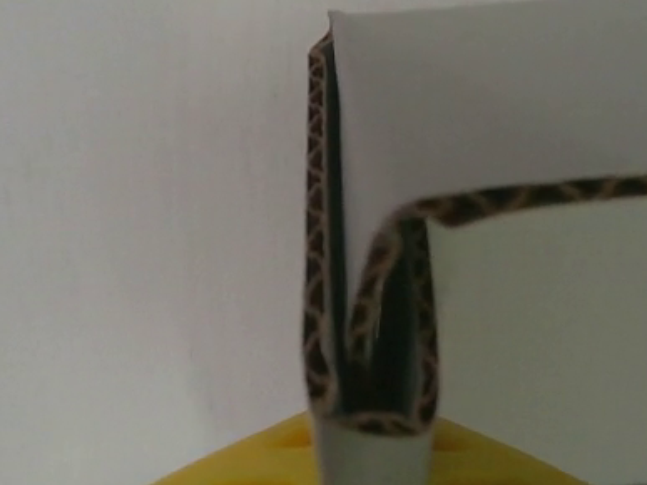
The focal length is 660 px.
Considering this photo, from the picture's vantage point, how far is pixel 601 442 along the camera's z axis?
5.73 inches

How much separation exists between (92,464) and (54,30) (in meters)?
0.104

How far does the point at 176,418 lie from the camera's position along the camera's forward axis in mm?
156

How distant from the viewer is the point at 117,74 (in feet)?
0.402

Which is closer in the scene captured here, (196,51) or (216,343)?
(196,51)

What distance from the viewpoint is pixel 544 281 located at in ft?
0.428

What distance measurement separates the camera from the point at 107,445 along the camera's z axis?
16.2 centimetres

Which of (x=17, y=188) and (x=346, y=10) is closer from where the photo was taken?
(x=346, y=10)

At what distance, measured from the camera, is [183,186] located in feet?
0.428

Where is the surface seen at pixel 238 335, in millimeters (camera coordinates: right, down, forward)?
(-18, 20, 144)

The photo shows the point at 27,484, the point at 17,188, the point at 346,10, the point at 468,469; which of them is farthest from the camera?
the point at 27,484

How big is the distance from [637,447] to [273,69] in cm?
11.3

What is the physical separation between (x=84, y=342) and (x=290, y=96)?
75 millimetres

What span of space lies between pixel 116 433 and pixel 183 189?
0.067 metres

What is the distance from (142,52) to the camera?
0.394 feet

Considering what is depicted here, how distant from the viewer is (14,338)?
0.499ft

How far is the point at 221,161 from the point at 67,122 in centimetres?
3.1

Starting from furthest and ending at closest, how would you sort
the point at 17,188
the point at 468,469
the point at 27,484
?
the point at 27,484 > the point at 17,188 > the point at 468,469

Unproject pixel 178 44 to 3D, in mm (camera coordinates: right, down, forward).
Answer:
(-27, -36, 118)

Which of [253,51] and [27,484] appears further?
[27,484]

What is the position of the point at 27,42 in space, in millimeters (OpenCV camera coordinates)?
(-56, -38, 122)

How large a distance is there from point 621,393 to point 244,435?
8.4 centimetres

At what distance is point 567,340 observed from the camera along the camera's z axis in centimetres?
13.6
